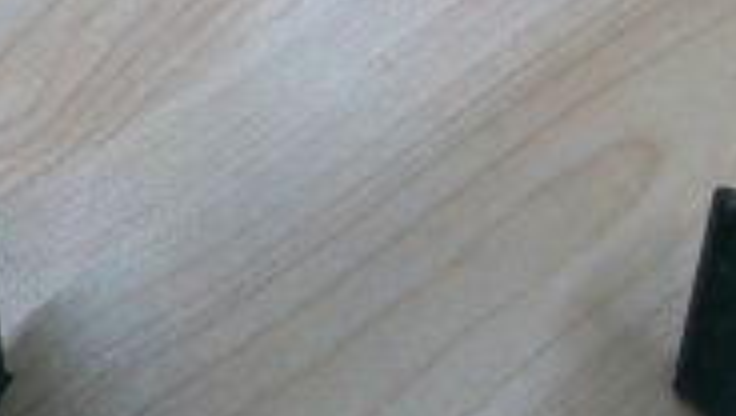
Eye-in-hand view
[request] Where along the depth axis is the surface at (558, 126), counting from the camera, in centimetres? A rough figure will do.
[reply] 12 centimetres.
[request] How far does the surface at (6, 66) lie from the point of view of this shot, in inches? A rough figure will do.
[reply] 5 inches.
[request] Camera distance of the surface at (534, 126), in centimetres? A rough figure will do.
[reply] 12 centimetres.
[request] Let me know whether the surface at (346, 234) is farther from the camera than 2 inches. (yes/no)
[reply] Yes.
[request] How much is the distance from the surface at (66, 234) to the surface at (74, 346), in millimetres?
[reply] 15 millimetres.
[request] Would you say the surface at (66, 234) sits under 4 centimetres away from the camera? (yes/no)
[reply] No.
